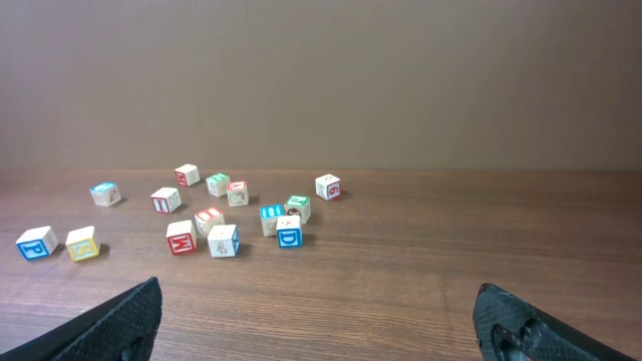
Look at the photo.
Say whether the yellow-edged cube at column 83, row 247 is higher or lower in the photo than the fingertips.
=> Higher.
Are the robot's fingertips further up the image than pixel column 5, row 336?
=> Yes.
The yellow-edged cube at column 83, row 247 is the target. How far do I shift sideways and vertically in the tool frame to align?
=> 0.307 m to the left and 0.184 m down.
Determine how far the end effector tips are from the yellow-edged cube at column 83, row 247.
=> About 0.449 m.
